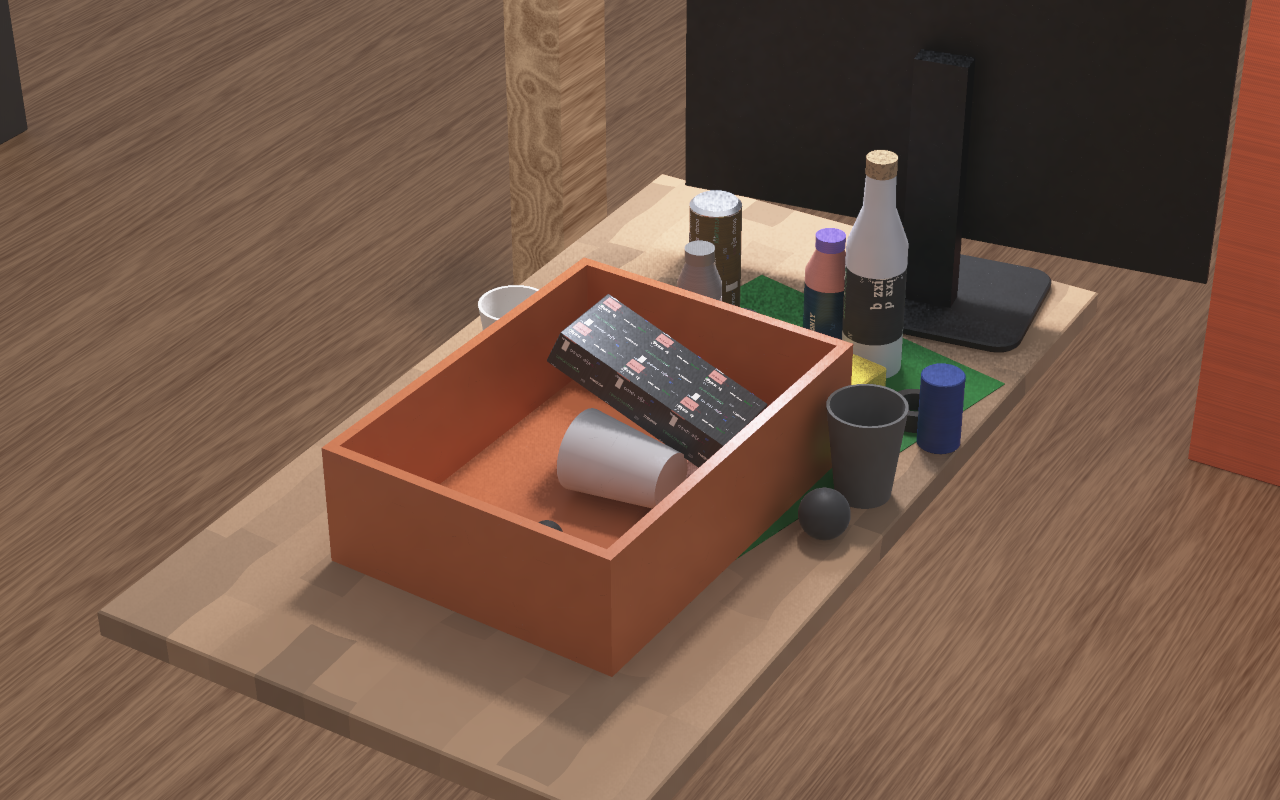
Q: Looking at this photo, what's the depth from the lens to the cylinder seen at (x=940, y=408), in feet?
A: 7.5
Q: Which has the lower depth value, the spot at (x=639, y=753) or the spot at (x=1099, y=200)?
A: spot at (x=639, y=753)
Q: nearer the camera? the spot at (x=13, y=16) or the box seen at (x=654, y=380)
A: box seen at (x=654, y=380)
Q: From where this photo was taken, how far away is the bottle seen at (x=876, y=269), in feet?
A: 7.7
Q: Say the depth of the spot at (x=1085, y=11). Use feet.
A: 7.6
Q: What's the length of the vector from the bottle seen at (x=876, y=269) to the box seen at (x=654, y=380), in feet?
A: 0.9
